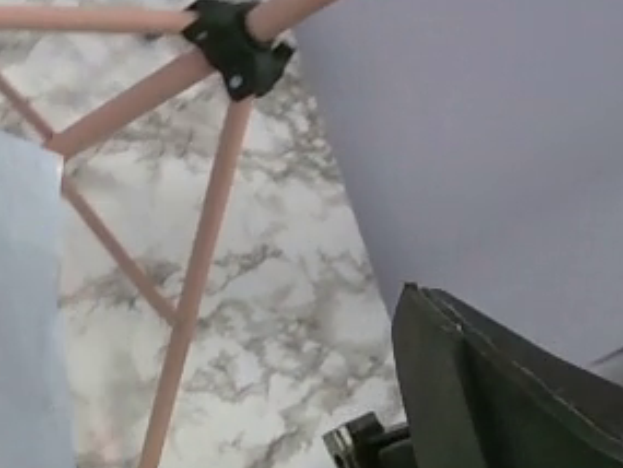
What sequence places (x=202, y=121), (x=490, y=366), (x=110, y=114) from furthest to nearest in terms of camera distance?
(x=202, y=121) → (x=110, y=114) → (x=490, y=366)

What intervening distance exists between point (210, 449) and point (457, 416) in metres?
0.57

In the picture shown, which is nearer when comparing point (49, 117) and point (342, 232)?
point (49, 117)

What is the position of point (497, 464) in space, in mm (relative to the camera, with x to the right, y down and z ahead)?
(21, 27, 106)

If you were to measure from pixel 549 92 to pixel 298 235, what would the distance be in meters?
0.28

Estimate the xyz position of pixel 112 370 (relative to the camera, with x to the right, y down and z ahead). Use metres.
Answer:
(-0.144, 0.099, 0.611)

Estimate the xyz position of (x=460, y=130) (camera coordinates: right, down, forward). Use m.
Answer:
(0.150, -0.108, 0.912)

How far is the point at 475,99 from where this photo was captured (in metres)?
0.90

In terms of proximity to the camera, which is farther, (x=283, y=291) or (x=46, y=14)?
(x=283, y=291)

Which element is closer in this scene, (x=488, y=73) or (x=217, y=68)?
(x=217, y=68)

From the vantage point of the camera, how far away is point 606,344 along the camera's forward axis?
0.85 m

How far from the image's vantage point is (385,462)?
234 mm

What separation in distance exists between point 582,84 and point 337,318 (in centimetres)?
32.1

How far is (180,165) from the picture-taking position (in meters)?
0.74

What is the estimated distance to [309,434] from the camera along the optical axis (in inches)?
30.32

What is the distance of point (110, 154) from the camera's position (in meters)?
0.68

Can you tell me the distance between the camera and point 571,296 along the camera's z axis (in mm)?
868

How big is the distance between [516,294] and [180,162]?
0.37m

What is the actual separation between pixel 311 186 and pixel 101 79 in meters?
0.28

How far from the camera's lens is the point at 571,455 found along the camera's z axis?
0.09m

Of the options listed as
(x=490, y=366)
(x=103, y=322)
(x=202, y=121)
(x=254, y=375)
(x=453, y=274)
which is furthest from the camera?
(x=453, y=274)

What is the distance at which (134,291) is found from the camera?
652mm

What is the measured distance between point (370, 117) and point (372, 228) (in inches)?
4.86
